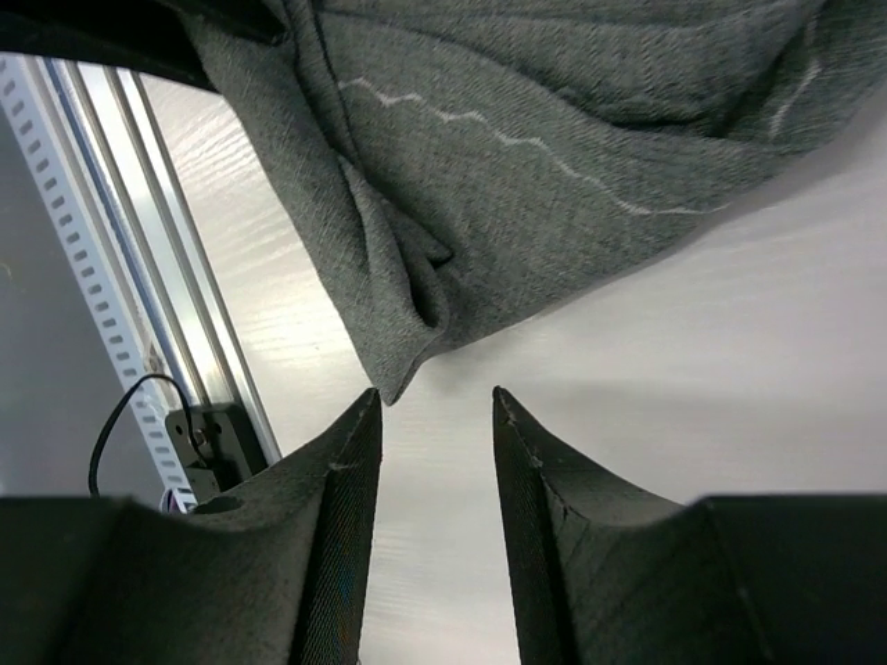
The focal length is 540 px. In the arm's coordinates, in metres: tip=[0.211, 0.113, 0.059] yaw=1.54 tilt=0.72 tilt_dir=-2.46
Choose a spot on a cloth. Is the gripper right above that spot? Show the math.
Cloth: pixel (395, 381)
Spot straight below the gripper: (511, 347)
Offset right in the picture: about -0.029 m
Offset up in the picture: about -0.008 m
Picture right, in the arm's axes = (cos(yaw), sin(yaw)) = (cos(1.54), sin(1.54)) = (0.031, 1.000)
Picture up, in the arm's axes = (-sin(yaw), cos(yaw)) = (-1.000, 0.031)
Move = offset right * picture right + offset up * picture up = -0.029 * (0.031, 1.000) + (-0.008) * (-1.000, 0.031) = (0.007, -0.029) m
Target = tip + move = (0.211, 0.113) + (0.007, -0.029) = (0.218, 0.084) m
Distance to move = sqrt(0.007^2 + (-0.029)^2) = 0.030 m
Lined up (within 0.02 m)? 0.030 >= 0.02, so no
